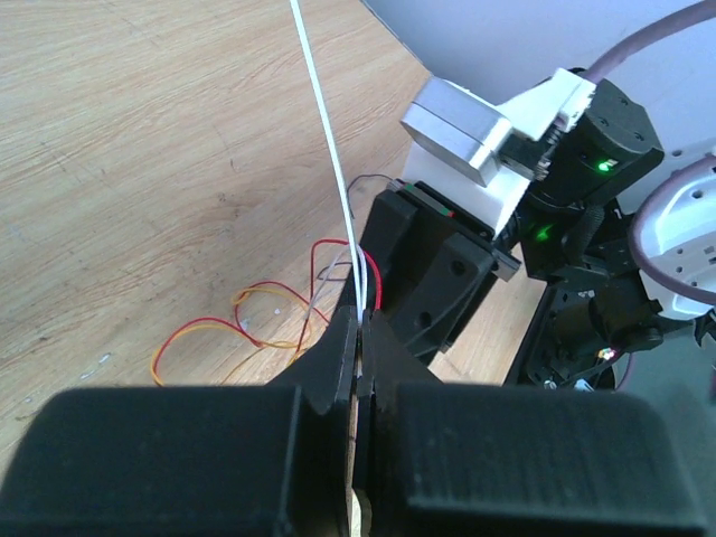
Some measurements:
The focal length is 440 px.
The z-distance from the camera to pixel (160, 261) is 37 cm.
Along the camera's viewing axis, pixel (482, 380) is 48 cm out.
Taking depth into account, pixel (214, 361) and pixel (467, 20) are 65 cm apart.
